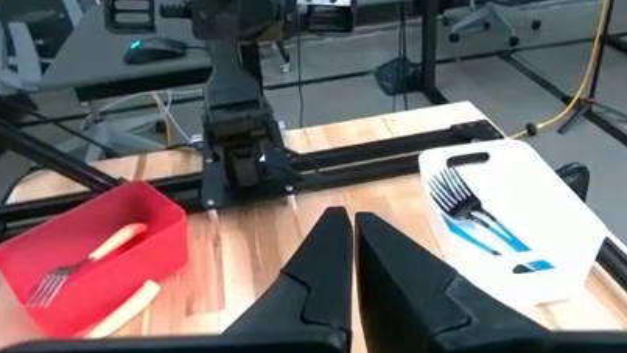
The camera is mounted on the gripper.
If I'm looking through this camera, how far away is the spot at pixel (257, 33)? Tell me briefly. Answer: Estimated at 33.8 centimetres.
If I'm looking through this camera, how far away is the spot at pixel (313, 86)? Tell me briefly. Answer: Estimated at 307.8 centimetres.
If I'm looking through this camera, how far away is the spot at pixel (553, 44)? Tell me briefly. Answer: Estimated at 337.4 centimetres.
If I'm looking through this camera, how far away is the spot at pixel (565, 280)? Tell me briefly. Answer: Estimated at 49.7 centimetres.
